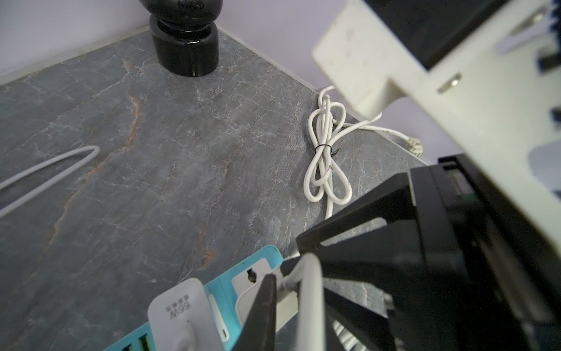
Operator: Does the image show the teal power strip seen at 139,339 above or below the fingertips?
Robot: Below
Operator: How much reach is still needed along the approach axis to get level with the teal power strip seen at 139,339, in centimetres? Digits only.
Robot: 1.2
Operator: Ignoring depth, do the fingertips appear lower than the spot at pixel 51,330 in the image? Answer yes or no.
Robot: No
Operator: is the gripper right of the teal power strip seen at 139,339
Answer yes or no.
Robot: Yes
